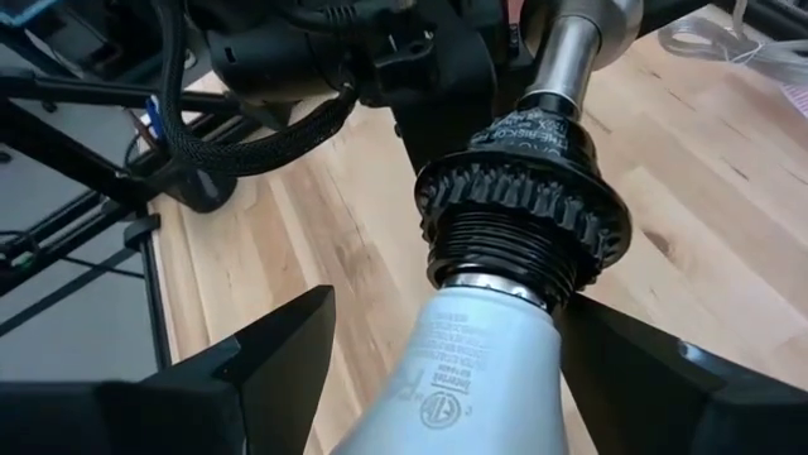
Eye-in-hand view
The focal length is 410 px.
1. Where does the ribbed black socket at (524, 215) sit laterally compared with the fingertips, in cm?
Right 1.6 centimeters
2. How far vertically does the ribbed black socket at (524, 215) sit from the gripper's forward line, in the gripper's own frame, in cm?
Up 2.6 centimeters
